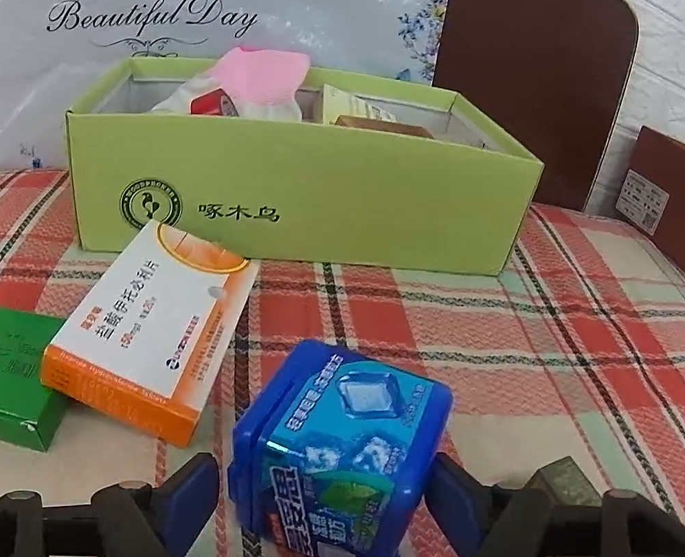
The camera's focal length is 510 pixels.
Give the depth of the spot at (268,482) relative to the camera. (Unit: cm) 13.2 centimetres
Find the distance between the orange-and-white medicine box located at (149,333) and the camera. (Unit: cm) 19.7 centimetres
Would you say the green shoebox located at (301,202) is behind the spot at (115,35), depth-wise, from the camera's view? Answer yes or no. No
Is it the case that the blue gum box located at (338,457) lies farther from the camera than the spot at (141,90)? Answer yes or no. No
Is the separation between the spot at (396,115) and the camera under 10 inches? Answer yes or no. No
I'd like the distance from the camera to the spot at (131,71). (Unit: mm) 361 millimetres
